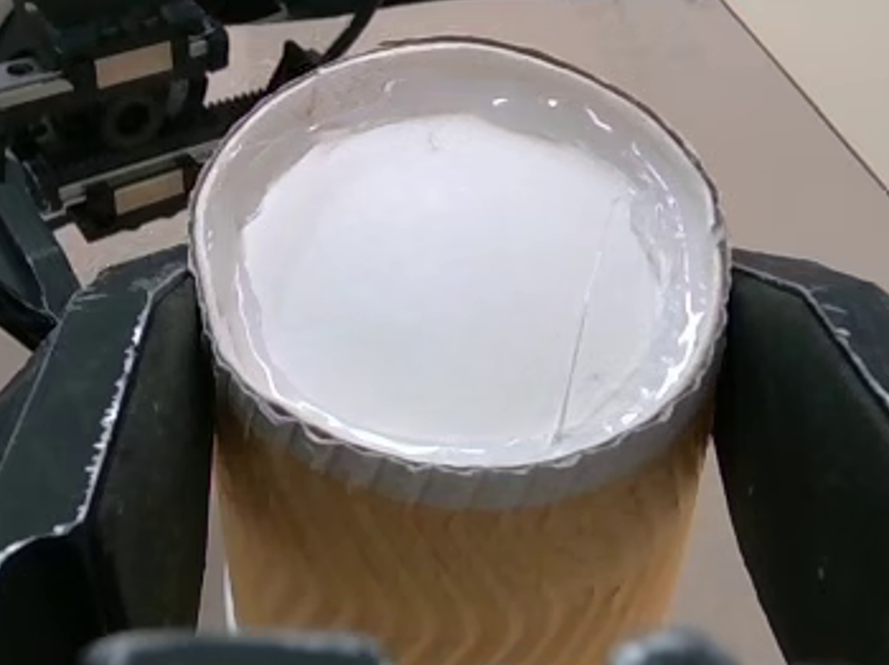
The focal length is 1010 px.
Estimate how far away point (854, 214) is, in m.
0.43
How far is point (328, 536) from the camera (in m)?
0.09
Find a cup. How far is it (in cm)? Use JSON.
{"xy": [461, 257], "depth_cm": 9.9}
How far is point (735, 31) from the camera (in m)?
0.59
